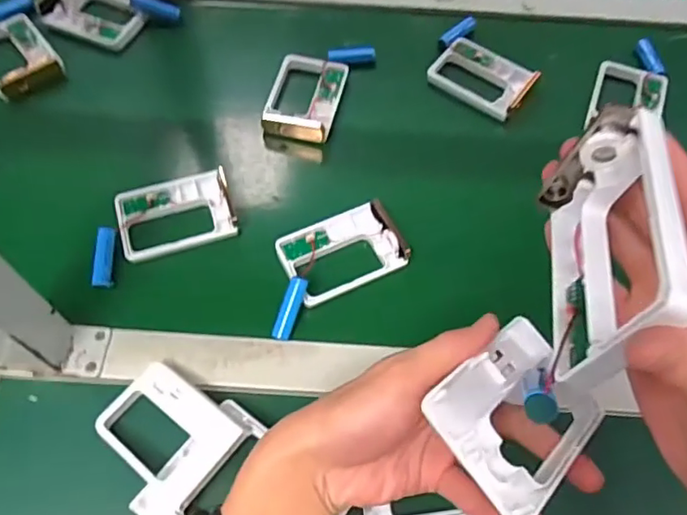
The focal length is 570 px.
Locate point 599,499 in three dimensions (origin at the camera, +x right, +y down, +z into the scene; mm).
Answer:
(184, 174, 411)

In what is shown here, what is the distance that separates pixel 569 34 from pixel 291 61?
0.315 m

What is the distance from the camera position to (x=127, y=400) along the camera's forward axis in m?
0.412

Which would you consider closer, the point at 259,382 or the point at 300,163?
the point at 259,382

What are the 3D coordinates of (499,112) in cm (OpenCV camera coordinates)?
(15.5, -14.4, 56.9)

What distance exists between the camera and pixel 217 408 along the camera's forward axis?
40.0 centimetres

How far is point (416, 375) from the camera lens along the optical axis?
27.0 centimetres

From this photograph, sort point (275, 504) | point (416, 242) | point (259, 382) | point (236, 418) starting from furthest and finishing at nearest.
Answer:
point (416, 242) → point (259, 382) → point (236, 418) → point (275, 504)

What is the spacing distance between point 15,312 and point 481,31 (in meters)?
0.547

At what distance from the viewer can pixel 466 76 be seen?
604 millimetres

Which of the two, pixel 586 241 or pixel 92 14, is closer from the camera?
pixel 586 241

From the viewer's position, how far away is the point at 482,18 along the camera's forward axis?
65.7cm

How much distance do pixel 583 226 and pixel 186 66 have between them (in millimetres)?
520

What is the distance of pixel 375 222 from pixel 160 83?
0.299m

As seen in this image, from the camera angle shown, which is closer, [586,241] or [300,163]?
[586,241]

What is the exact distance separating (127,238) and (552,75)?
17.99 inches

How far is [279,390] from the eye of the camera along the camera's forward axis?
17.19 inches

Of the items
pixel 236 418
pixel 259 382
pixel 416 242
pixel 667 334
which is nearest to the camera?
pixel 667 334

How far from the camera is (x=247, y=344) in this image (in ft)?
1.457

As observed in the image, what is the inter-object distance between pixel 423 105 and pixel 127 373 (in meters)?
0.383

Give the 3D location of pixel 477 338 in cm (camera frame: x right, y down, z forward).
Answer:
(6.5, 3.9, 27.9)

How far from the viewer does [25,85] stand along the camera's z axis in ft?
1.870

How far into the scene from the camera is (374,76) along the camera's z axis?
609 millimetres
